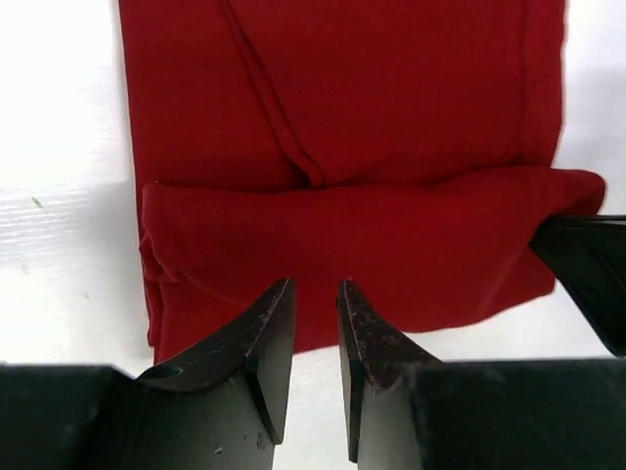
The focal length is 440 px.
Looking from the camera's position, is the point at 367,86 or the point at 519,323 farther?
the point at 519,323

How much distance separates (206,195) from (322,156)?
6.0cm

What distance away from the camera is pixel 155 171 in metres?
0.195

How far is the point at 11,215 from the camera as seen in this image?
0.180 metres

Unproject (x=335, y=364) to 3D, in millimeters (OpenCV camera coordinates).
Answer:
(14, 77, 263)

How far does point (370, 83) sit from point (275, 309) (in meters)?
0.148

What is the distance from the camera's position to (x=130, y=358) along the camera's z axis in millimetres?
214

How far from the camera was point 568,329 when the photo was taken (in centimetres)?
34.3

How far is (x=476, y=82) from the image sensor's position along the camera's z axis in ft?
0.790

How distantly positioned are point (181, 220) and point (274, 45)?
3.43 inches

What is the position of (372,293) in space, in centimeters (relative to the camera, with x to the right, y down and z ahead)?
(2.9, 2.9, 21.4)

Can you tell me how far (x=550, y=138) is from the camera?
270 millimetres

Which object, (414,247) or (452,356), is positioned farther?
(452,356)

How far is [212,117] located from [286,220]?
5.5 centimetres

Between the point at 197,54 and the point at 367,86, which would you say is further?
the point at 367,86

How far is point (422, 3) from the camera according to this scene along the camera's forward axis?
21.8 cm

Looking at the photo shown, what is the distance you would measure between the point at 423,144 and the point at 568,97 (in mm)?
122

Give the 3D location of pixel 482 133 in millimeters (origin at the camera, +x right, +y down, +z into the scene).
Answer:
(98, -59, 251)

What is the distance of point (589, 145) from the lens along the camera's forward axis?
11.80 inches

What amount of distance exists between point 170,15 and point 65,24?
3.9 cm

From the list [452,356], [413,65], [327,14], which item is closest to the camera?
[327,14]

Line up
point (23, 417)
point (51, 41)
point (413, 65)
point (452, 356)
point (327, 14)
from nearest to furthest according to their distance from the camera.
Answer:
point (23, 417) < point (51, 41) < point (327, 14) < point (413, 65) < point (452, 356)

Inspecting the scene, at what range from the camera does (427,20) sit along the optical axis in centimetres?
22.2
